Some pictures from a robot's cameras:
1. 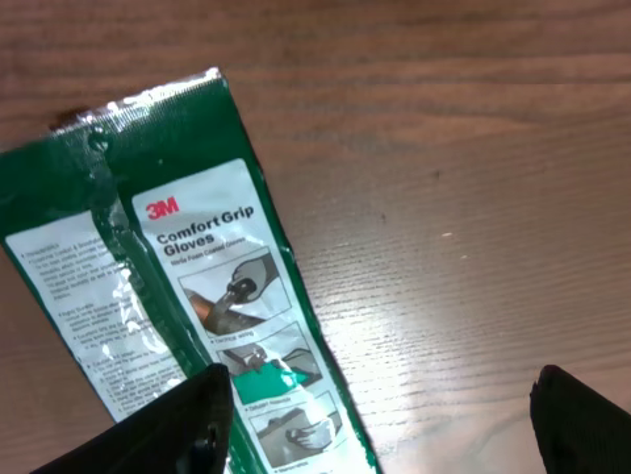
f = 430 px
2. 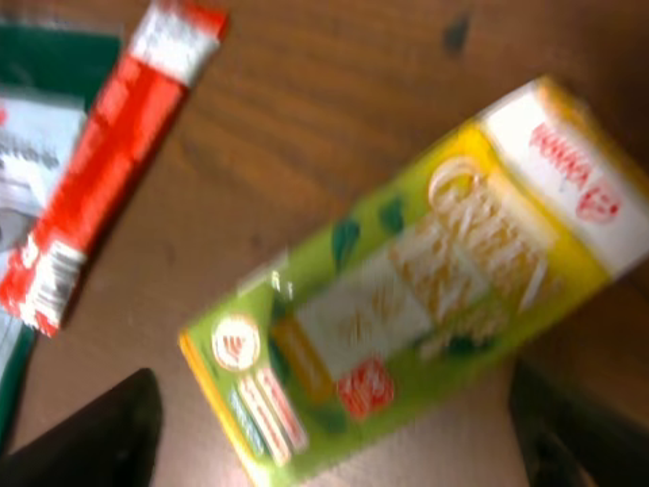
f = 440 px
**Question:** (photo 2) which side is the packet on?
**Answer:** Right

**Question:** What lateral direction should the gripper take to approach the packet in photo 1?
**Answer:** Left

